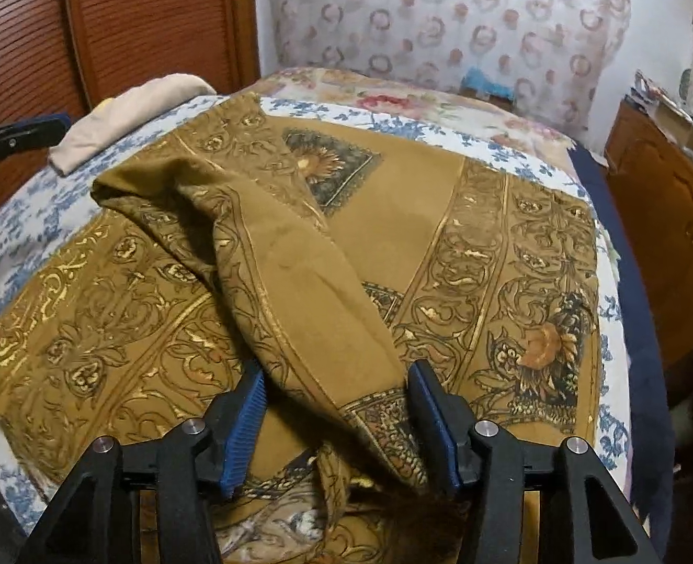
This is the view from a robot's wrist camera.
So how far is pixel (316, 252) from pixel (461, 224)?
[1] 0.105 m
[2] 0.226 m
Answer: [1] 0.105 m
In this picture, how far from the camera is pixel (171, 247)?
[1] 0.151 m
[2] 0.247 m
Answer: [1] 0.151 m
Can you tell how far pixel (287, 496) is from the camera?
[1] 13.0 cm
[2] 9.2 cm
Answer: [2] 9.2 cm
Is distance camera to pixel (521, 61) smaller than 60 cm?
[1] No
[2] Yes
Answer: [1] No
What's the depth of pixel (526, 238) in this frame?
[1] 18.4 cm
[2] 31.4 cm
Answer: [1] 18.4 cm
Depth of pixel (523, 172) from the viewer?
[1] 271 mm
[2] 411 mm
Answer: [1] 271 mm
